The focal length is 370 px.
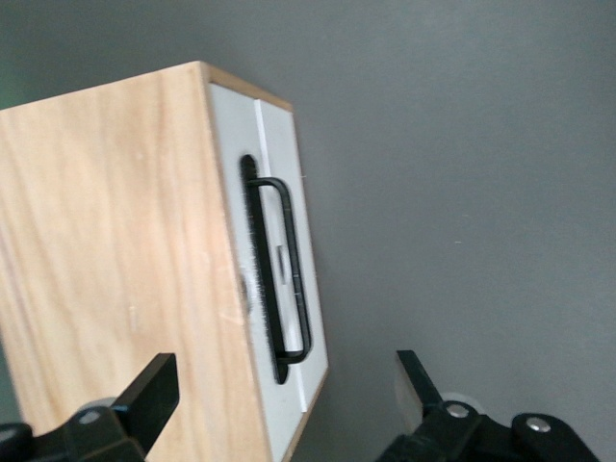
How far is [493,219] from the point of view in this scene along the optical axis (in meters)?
0.419

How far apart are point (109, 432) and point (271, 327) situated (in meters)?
0.235

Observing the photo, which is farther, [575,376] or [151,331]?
[575,376]

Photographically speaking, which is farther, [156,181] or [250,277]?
[250,277]

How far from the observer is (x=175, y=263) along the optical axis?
286 mm

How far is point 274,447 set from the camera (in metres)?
0.312

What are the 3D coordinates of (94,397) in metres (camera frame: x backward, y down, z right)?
(-0.335, 0.148, -0.196)

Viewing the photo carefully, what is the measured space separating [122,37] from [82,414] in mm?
537

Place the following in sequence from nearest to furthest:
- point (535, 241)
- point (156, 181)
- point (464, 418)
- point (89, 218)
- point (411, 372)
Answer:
point (464, 418) < point (411, 372) < point (156, 181) < point (89, 218) < point (535, 241)

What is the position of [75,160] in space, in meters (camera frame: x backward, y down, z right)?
(-0.294, -0.059, -0.187)

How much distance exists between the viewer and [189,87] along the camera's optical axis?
0.258 m

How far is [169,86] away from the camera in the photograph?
262 mm

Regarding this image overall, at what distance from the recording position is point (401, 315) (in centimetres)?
46.5

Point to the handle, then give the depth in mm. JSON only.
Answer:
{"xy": [287, 279], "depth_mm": 340}

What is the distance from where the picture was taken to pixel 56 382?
1.128 ft

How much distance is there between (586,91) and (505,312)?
0.248 metres

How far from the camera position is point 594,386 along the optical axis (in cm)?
42.1

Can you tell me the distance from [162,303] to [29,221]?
0.141 m
